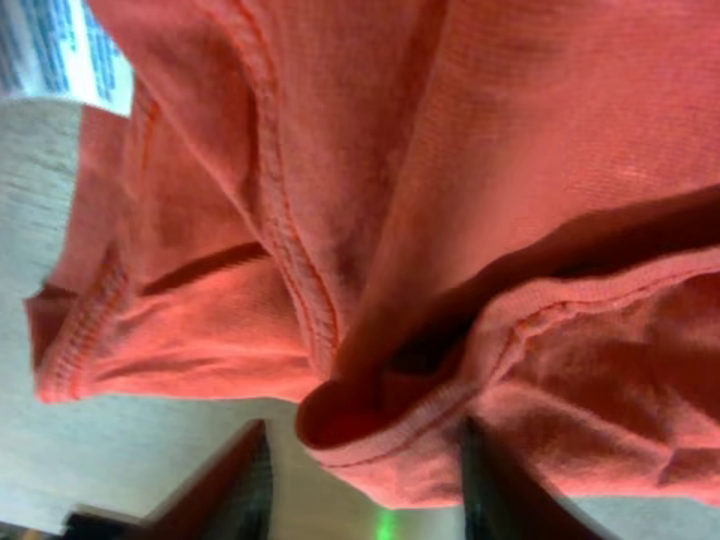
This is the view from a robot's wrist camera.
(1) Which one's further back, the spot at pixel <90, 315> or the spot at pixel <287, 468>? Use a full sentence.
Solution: Measured from the camera, the farther of the spot at pixel <90, 315> and the spot at pixel <287, 468> is the spot at pixel <287, 468>.
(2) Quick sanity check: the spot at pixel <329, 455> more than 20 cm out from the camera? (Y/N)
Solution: N.
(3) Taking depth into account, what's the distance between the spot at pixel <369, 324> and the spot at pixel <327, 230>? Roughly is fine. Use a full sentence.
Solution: The distance from the spot at pixel <369, 324> to the spot at pixel <327, 230> is 2 cm.
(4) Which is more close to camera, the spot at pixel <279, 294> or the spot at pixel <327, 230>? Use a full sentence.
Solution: The spot at pixel <279, 294> and the spot at pixel <327, 230> differ in depth, and the closer of them is the spot at pixel <327, 230>.
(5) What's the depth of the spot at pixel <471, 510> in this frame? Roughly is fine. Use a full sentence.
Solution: The estimated depth of the spot at pixel <471, 510> from the camera is 8 cm.
